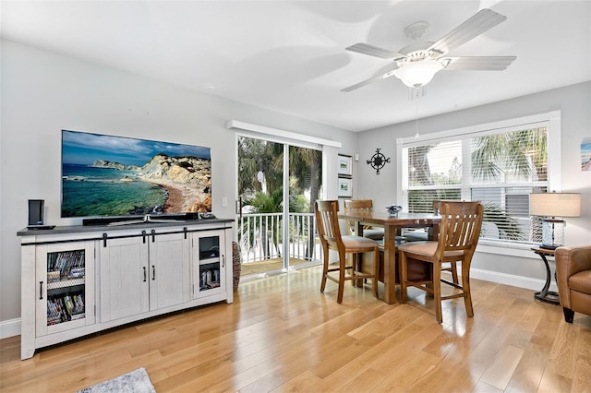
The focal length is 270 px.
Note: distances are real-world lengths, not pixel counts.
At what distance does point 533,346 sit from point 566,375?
1.13 feet

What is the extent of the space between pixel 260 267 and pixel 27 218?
2756mm

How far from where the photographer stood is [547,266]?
2.98 metres

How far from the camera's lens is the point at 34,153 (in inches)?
93.6

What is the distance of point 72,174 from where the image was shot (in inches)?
96.4

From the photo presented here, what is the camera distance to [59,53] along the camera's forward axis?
2.48 m

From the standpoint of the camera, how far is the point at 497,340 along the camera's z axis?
212 cm

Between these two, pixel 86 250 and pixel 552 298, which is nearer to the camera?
pixel 86 250

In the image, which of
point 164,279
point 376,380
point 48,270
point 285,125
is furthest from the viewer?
point 285,125

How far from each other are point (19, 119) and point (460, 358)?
391 centimetres

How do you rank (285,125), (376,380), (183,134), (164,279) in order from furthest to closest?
(285,125) → (183,134) → (164,279) → (376,380)

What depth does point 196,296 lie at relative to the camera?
276cm

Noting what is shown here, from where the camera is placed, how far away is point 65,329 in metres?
2.11

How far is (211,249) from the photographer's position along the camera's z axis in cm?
291

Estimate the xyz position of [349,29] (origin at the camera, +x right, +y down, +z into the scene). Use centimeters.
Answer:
(42, -129, 212)

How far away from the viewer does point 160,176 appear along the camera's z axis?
2924 mm

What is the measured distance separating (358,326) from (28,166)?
3152mm

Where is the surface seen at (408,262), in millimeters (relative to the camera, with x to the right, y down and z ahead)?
(1221, 712, 2963)

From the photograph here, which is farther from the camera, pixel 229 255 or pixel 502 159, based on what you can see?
pixel 502 159

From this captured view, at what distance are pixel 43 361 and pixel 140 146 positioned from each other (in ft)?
6.20

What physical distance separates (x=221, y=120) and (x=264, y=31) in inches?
63.0

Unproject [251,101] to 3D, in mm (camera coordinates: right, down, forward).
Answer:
(-592, -1289, 3703)

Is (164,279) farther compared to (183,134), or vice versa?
(183,134)
